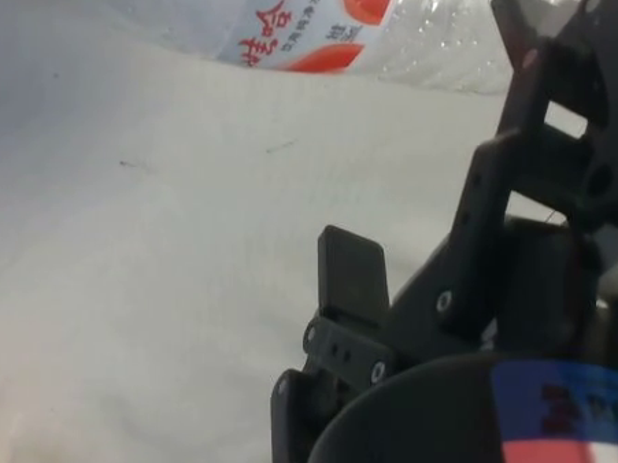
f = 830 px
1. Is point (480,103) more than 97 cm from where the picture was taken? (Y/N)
N
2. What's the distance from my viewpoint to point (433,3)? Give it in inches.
10.0 in
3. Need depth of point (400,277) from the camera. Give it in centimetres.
54.6 cm
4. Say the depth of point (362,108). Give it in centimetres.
38.8 cm
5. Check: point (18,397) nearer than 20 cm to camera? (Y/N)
N
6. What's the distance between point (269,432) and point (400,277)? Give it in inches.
8.4 in
